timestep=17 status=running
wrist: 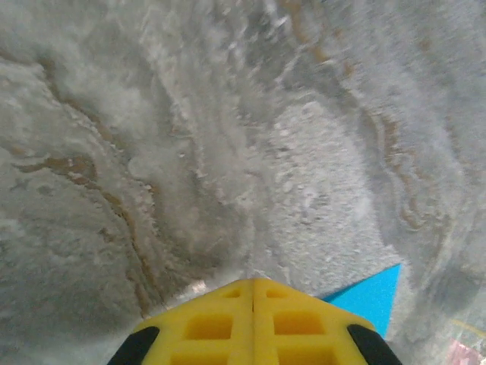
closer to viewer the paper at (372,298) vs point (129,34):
Point (129,34)
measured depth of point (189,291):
9.5 cm
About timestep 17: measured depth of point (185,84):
7.7 cm
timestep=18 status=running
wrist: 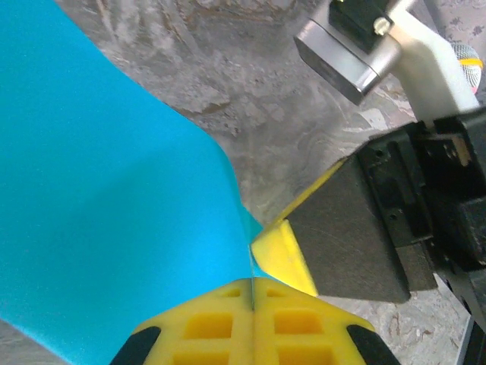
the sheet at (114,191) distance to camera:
12.5 cm
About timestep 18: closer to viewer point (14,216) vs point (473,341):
Point (14,216)
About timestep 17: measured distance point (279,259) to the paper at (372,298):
8.1 cm
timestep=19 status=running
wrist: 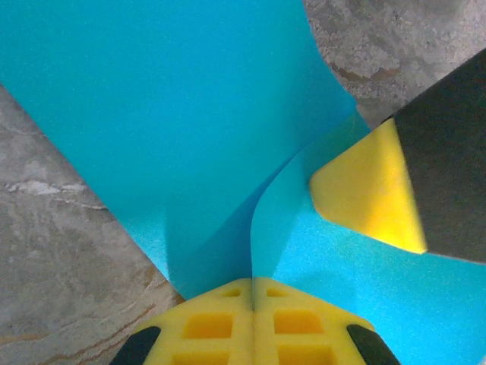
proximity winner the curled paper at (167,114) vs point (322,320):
Point (322,320)
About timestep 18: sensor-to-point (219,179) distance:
15.2 cm
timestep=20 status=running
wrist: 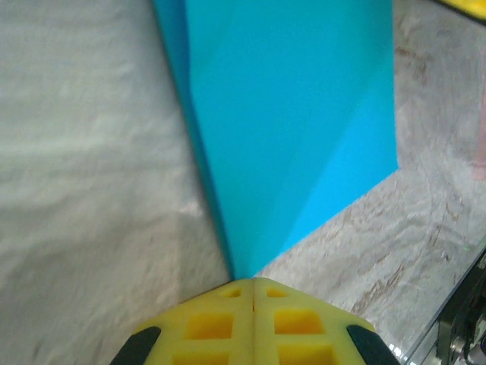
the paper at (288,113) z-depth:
9.3 cm
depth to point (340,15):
9.9 cm
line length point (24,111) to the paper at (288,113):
6.7 cm
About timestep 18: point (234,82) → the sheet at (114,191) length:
9.3 cm
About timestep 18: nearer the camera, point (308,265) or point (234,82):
Point (308,265)
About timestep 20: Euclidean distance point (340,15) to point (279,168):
5.6 cm
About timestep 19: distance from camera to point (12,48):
7.7 cm
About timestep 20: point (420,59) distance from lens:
13.6 cm
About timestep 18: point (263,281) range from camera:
8.5 cm
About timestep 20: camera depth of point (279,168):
9.5 cm
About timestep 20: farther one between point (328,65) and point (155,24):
Point (328,65)
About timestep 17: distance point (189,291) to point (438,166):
14.7 cm
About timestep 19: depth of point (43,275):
7.6 cm
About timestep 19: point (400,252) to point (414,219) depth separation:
4.7 cm
